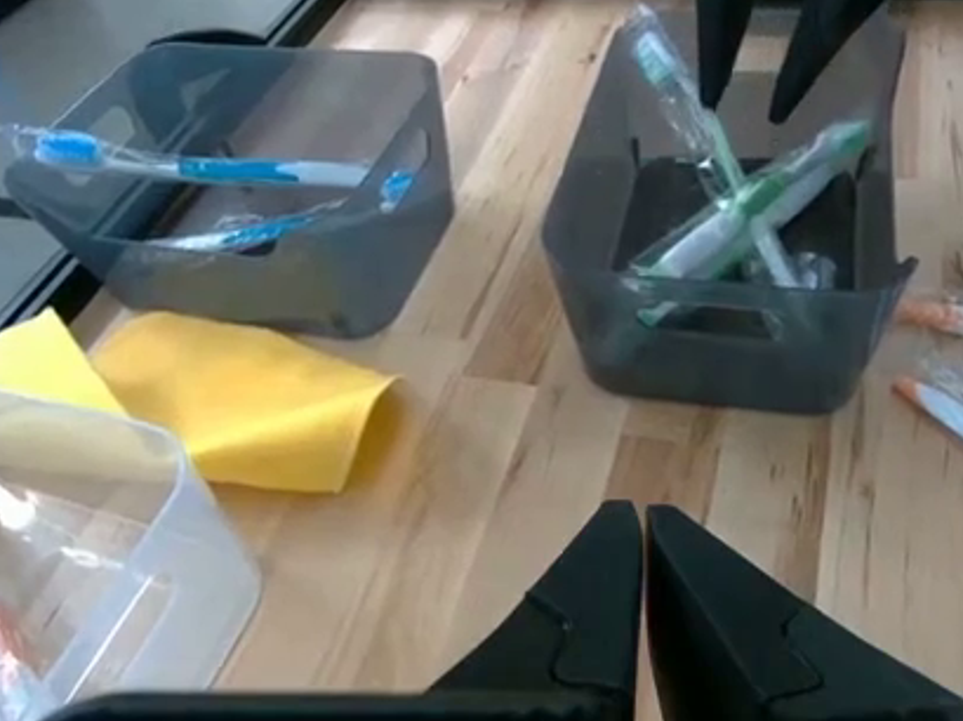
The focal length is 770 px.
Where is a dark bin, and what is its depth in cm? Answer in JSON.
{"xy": [198, 102], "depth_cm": 47.2}
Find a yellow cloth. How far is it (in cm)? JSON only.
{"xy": [271, 444], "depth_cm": 31.5}
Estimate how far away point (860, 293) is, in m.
0.274
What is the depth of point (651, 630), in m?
0.094
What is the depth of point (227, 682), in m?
0.290
